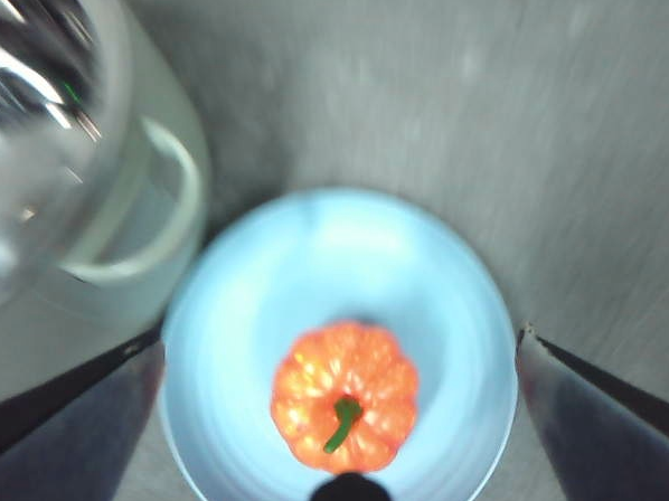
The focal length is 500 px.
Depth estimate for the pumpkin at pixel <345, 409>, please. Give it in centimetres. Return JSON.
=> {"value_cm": 24}
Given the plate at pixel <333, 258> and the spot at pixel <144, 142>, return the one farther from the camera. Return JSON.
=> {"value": "plate at pixel <333, 258>"}
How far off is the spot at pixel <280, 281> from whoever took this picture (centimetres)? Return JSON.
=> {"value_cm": 32}
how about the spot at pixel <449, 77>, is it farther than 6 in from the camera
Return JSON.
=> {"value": true}
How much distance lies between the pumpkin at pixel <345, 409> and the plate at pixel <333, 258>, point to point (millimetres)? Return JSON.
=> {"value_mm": 107}
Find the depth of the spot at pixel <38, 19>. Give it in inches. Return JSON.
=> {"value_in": 11}
